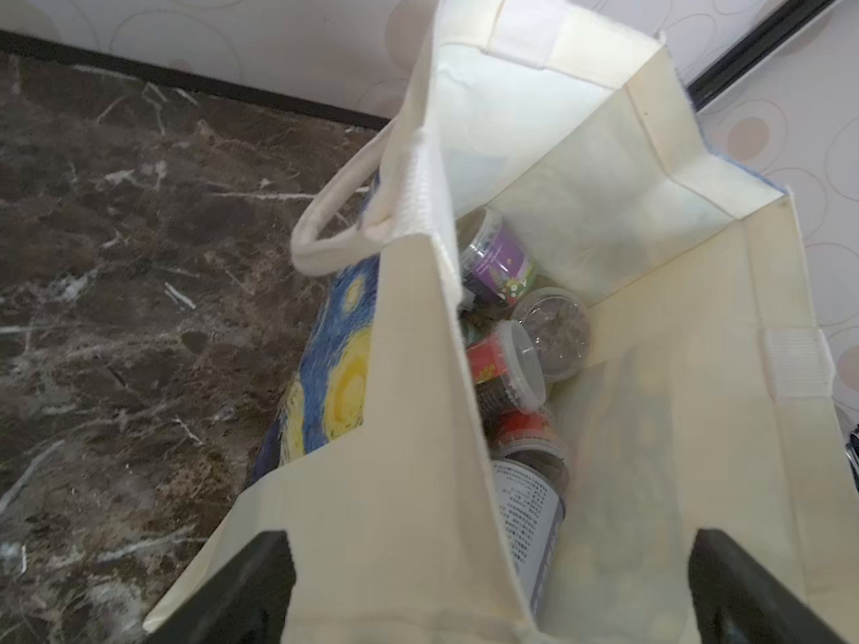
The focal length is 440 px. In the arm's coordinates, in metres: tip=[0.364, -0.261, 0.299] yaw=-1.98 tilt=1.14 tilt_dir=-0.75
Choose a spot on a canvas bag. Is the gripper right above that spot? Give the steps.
Canvas bag: pixel (544, 125)
Going straight down, the gripper lands at: (240, 586)
Error right in the image ≈ 0.072 m
Error up in the image ≈ 0.231 m
Image right, in the arm's axes = (cos(yaw), sin(yaw)) = (cos(-1.98), sin(-1.98)) = (-0.398, -0.917)
Image up, in the arm's axes = (-sin(yaw), cos(yaw)) = (0.917, -0.398)
Move = error right · image right + error up · image up = 0.072 · (-0.398, -0.917) + 0.231 · (0.917, -0.398) = (0.183, -0.158) m
Goal = tip + move = (0.364, -0.261) + (0.183, -0.158) = (0.547, -0.419) m
Length of the move = √(0.183² + (-0.158)²) = 0.242 m
Lined up (within 0.02 m)? 0.242 ≥ 0.02, so no
